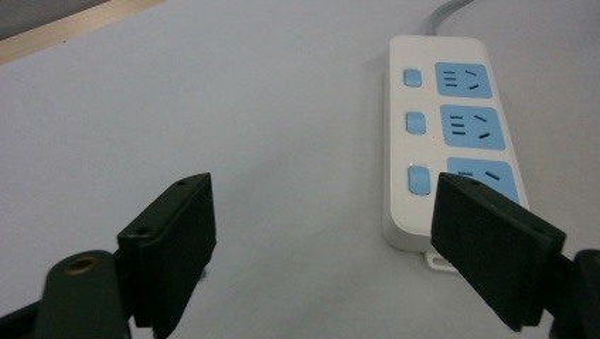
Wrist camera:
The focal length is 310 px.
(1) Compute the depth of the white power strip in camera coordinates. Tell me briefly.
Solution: It's 19.7 centimetres away.
